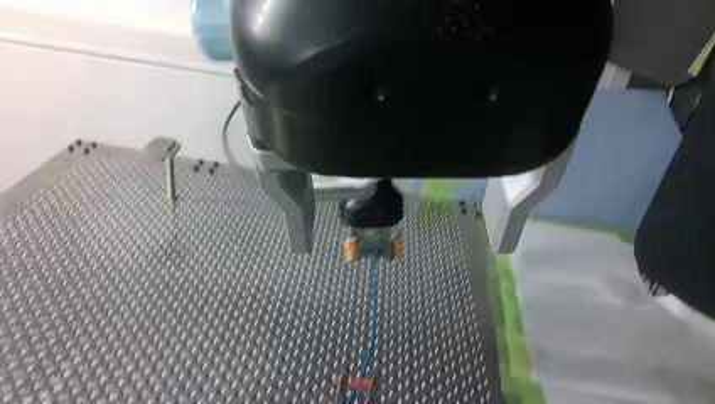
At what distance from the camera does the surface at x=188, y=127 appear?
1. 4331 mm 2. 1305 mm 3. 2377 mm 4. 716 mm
2
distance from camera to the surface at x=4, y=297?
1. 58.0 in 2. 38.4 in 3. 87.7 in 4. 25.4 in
4
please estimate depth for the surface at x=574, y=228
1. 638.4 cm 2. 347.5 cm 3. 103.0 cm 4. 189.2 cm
3
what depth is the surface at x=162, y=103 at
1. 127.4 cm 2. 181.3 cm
1
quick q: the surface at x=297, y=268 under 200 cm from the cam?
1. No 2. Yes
2
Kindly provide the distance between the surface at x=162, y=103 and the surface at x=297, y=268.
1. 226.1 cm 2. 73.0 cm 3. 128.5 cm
2
